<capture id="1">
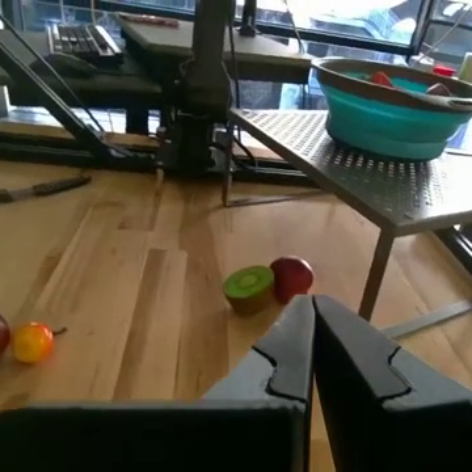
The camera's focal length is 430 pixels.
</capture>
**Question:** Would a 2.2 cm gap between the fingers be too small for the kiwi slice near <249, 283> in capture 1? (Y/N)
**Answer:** Y

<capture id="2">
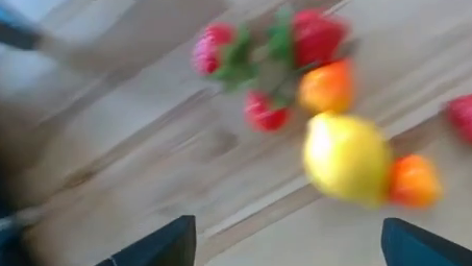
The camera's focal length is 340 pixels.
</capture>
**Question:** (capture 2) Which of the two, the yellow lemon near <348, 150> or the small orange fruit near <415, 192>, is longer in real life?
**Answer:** yellow lemon

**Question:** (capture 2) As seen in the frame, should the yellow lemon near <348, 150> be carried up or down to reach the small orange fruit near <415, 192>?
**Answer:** down

